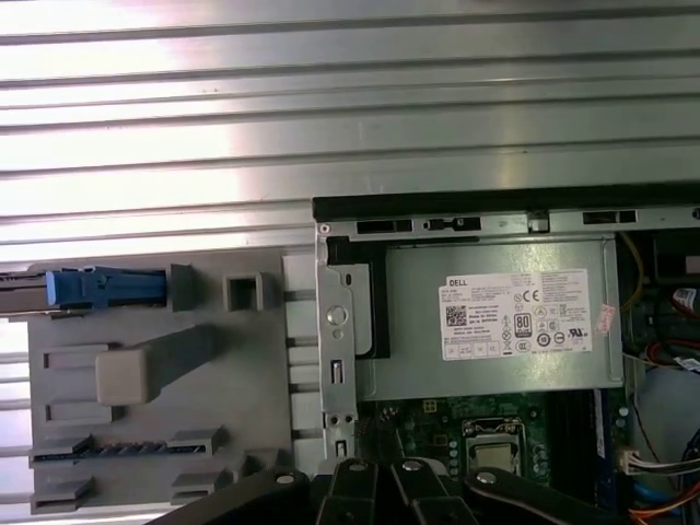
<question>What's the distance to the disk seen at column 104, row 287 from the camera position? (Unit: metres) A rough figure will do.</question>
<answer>Estimated at 0.25 m.</answer>
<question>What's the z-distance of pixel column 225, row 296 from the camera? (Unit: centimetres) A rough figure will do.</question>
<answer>33 cm from the camera.</answer>
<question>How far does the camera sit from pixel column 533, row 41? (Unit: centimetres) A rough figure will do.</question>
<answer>Around 38 cm.</answer>
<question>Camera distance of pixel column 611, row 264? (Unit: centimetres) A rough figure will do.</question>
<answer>It's roughly 22 cm from the lens.</answer>
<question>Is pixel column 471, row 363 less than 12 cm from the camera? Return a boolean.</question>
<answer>false</answer>
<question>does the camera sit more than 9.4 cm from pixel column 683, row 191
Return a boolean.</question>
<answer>true</answer>
